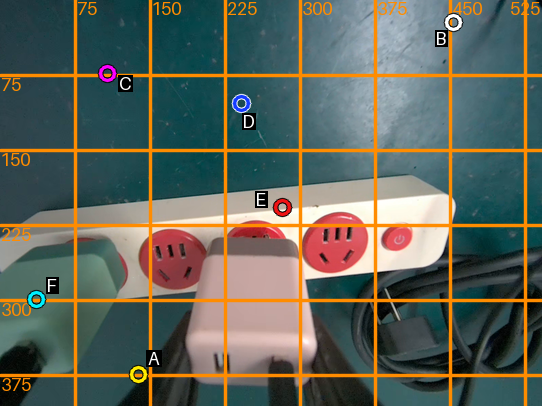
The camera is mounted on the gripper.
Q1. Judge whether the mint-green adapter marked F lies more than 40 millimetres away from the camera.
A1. Yes.

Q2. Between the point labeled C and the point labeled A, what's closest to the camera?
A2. The point labeled C.

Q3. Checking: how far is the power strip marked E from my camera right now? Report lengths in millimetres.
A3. Estimated at 120 millimetres.

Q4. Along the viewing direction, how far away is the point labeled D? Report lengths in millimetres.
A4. 119 millimetres.

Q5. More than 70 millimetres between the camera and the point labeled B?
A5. Yes.

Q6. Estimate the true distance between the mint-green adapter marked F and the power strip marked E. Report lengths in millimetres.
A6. Just about 103 millimetres.

